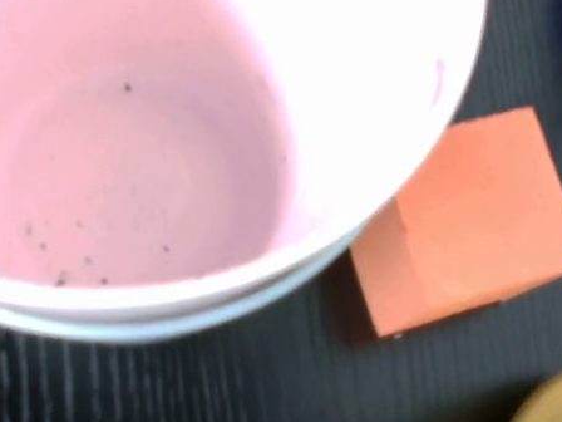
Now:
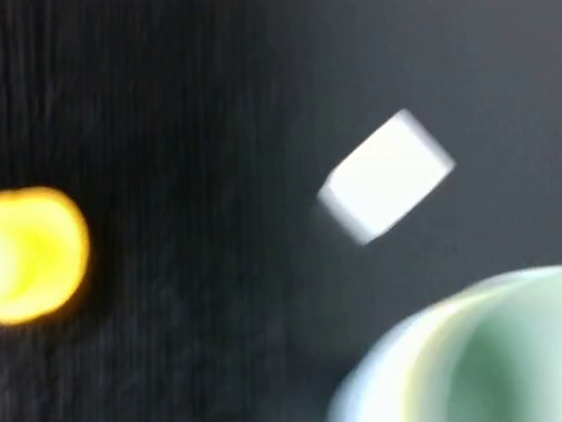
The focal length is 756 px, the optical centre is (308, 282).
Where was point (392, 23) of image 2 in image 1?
out of view
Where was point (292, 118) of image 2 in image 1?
out of view
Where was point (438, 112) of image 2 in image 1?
out of view
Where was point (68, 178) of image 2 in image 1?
out of view
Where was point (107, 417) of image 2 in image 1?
out of view
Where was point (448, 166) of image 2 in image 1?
out of view
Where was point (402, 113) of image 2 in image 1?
out of view
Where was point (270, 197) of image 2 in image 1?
out of view
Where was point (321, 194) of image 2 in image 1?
out of view
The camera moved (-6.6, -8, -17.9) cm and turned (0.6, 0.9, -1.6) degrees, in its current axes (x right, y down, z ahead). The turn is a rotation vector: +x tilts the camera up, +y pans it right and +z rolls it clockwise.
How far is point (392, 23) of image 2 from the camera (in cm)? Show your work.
In image 1: out of view, so can't triangulate
Depth ≈ 38.0 cm
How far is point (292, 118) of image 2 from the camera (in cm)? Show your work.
In image 1: out of view, so can't triangulate
Depth ≈ 35.8 cm
